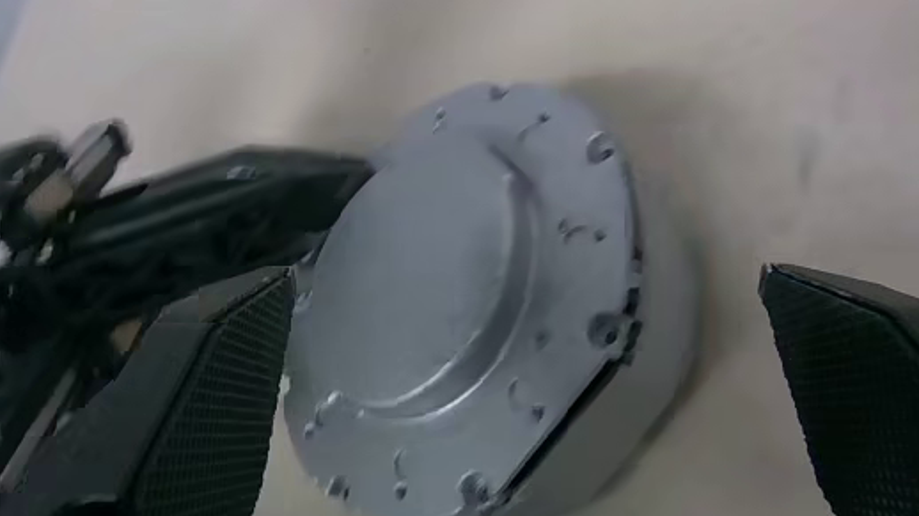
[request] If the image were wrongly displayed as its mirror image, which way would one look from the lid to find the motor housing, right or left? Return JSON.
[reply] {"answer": "left"}
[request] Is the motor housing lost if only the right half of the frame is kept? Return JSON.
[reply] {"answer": "no"}
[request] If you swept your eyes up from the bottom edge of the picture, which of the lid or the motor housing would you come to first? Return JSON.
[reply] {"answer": "the motor housing"}
